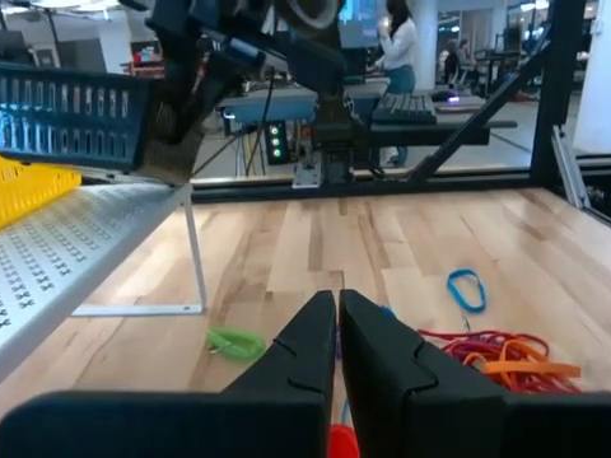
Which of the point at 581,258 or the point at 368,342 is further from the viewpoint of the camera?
the point at 581,258

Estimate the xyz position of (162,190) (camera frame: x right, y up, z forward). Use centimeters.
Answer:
(-12.7, 3.4, 36.3)

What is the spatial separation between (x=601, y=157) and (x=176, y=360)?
84.8 cm

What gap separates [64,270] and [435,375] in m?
0.225

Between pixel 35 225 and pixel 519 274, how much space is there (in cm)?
46.9

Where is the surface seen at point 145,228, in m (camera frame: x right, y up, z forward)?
(-0.115, 0.000, 0.295)

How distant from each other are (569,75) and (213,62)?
2.095ft

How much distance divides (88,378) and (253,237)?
308 mm

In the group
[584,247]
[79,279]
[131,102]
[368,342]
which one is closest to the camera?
[368,342]

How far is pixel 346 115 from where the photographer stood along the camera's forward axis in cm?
69.5

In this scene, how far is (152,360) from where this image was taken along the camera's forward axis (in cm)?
36.0

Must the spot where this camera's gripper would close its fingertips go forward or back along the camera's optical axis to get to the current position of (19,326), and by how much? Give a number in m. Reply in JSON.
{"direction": "forward", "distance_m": 0.068}

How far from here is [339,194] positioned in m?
0.750

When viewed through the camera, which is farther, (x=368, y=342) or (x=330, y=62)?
(x=330, y=62)

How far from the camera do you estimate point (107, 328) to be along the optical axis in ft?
1.348

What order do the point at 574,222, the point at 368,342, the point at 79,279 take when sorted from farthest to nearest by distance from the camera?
1. the point at 574,222
2. the point at 79,279
3. the point at 368,342

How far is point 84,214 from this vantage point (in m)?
0.314

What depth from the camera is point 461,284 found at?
0.447 metres

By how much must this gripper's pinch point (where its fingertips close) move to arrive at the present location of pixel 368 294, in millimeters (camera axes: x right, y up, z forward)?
(58, -50, 330)

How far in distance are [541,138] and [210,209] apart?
0.586 metres

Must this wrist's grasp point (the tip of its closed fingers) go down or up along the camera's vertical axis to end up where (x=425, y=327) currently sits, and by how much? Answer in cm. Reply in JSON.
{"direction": "down", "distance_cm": 7.1}

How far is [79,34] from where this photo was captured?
3623 mm

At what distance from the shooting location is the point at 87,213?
0.317 metres

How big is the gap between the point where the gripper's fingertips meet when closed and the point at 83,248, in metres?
0.206

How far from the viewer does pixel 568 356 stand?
33.1 centimetres

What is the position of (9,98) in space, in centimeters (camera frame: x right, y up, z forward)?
(-17.5, 7.7, 23.9)

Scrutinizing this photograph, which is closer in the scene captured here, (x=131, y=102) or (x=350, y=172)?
(x=131, y=102)
